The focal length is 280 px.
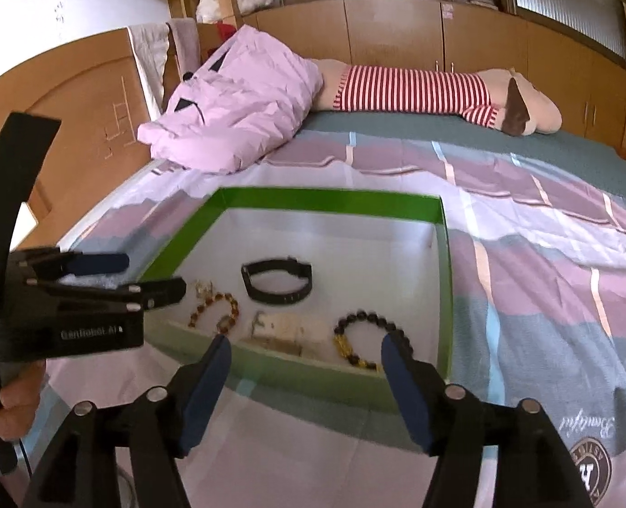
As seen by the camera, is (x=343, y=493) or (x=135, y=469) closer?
(x=135, y=469)

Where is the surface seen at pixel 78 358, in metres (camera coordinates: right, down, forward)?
(-0.295, 0.127, 0.240)

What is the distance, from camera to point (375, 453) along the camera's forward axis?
0.164 meters

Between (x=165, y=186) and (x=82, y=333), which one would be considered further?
(x=165, y=186)

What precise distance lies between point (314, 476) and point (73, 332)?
180mm

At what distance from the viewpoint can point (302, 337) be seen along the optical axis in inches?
7.36

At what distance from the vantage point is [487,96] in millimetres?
662

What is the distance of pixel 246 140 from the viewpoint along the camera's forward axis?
54.6 cm

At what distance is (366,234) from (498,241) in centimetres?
17.8

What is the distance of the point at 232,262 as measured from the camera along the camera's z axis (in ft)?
1.118

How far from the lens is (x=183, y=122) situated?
1.854 feet

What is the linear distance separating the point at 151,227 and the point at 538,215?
0.650 meters

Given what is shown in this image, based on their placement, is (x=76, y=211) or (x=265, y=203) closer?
(x=265, y=203)

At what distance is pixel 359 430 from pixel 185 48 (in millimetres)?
1009

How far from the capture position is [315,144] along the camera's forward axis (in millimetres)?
613

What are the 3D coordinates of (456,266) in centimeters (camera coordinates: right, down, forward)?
(16.1, 1.3, 28.4)

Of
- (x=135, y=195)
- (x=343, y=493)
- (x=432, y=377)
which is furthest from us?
(x=135, y=195)

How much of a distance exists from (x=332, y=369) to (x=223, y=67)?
790mm

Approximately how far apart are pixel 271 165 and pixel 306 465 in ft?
1.735

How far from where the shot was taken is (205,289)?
0.972ft

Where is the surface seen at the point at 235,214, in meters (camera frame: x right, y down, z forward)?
(-0.104, -0.054, 0.369)

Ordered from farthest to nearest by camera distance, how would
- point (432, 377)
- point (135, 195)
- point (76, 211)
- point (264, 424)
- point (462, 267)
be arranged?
1. point (135, 195)
2. point (76, 211)
3. point (462, 267)
4. point (264, 424)
5. point (432, 377)

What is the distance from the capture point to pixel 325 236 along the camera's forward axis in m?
0.348
